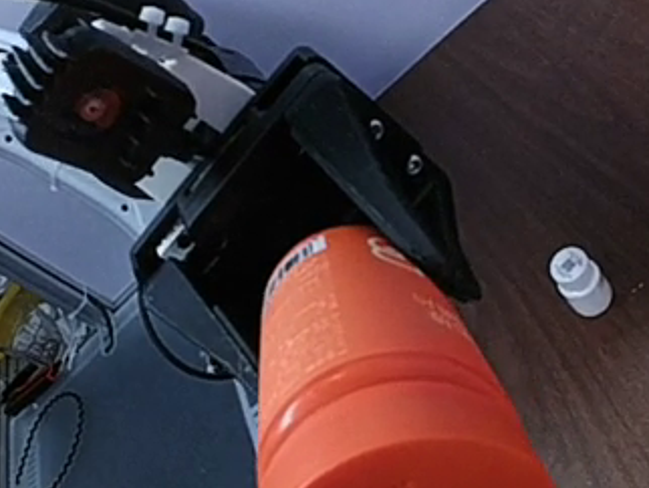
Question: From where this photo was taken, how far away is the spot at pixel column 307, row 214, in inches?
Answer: 9.0 inches

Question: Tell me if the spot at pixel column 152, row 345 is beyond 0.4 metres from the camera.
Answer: yes

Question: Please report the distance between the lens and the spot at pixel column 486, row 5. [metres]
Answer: 0.689 metres

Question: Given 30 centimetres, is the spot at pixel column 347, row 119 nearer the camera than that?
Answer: yes

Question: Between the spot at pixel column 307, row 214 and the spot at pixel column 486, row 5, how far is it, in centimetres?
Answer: 55.1 centimetres

